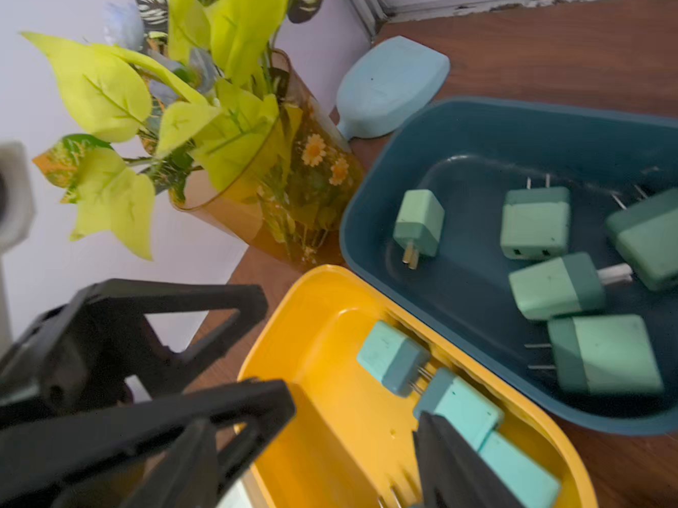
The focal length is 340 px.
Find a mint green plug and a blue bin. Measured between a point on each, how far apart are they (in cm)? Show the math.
Mint green plug: pixel (667, 235), depth ≈ 20.2 cm
Blue bin: pixel (467, 151), depth ≈ 32.4 cm
Gap across the image ≈ 9.8 cm
Depth gap = 32.4 - 20.2 = 12.2 cm
Distance = sqrt(gap across the image^2 + depth gap^2) = sqrt(9.8^2 + 12.2^2) = 15.6 cm
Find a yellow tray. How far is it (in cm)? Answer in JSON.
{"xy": [335, 462], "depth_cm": 29.1}
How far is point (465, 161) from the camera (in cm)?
33.4
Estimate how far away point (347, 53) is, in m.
0.540
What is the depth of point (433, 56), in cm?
42.9
